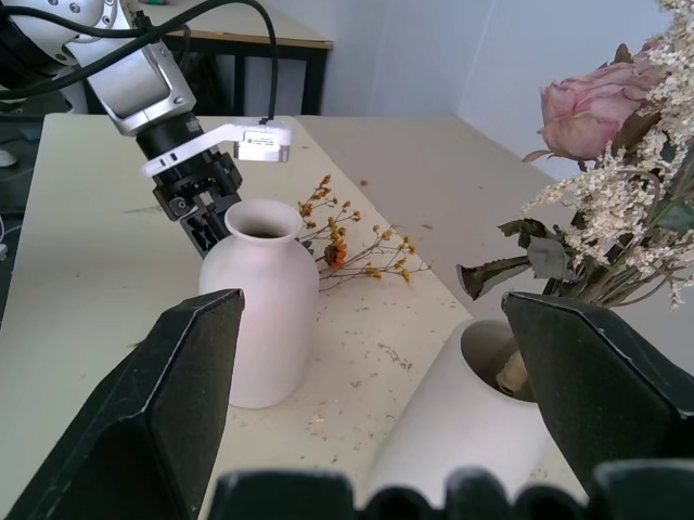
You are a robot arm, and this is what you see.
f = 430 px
**I need to know if the spot at pixel column 51, row 295 is closer than 58 cm to the camera. (Y/N)**
Y

**Which one's nearer, the spot at pixel column 318, row 425 or the spot at pixel column 645, row 488?**
The spot at pixel column 645, row 488, I think.

**How far do you reckon the spot at pixel column 318, row 425 is from the spot at pixel column 51, row 295?**
My estimate is 25.0 cm.

**How far is the spot at pixel column 653, row 450 located from the spot at pixel column 531, row 314?**
Close to 3.5 cm.

**Please report the distance between the lens and the spot at pixel column 449, row 463.**
20.6 cm, roughly.

**Looking at this photo, what's the depth of the spot at pixel column 201, row 366?**
It's roughly 7.4 cm from the lens.

**Quick one: the spot at pixel column 653, row 450 or the spot at pixel column 531, row 314, which is farther out from the camera?**
The spot at pixel column 531, row 314 is further.

**If you measured straight from the spot at pixel column 201, row 366 to the spot at pixel column 645, row 488 with a ruler, what would you get?**
I'd say 6.5 cm.

